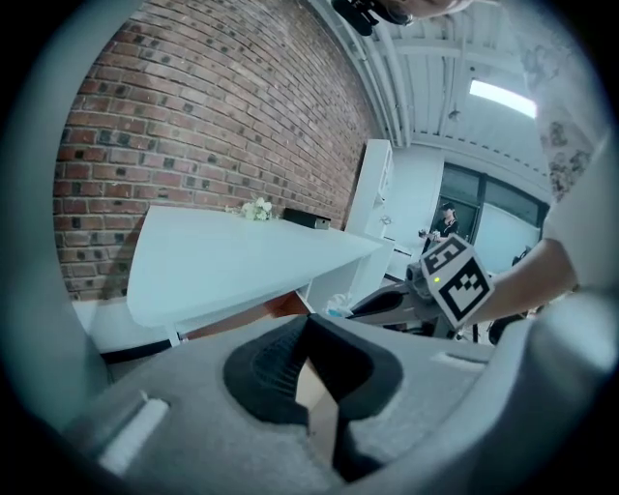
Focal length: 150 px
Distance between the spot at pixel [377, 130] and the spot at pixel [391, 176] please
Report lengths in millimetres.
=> It's about 789 mm.
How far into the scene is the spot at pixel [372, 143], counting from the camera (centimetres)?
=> Depth: 147.9 cm.
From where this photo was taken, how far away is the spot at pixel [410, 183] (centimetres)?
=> Approximately 225.8 cm.
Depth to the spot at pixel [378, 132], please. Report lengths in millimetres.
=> Close to 1901 mm.
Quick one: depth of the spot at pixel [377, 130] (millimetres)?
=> It's about 1832 mm away.
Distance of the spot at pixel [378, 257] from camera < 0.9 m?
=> No.
